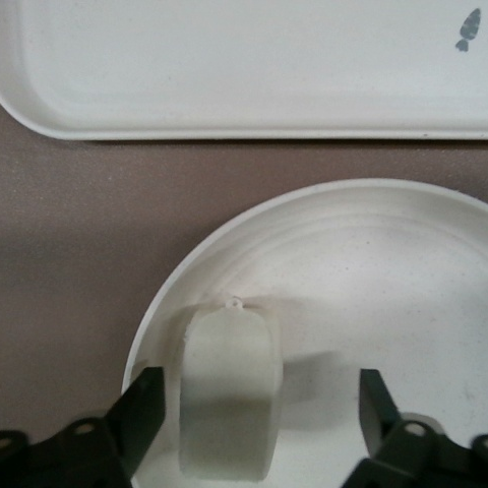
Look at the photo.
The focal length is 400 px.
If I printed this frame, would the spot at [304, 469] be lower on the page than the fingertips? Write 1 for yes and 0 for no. 1
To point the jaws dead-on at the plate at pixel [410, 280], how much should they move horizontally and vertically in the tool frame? right 6 cm, then up 5 cm
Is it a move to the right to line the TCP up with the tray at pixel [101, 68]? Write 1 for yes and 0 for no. 0
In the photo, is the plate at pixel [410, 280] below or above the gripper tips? above
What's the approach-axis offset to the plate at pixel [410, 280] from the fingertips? 1 cm
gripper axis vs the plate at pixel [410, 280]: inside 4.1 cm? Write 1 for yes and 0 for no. 0
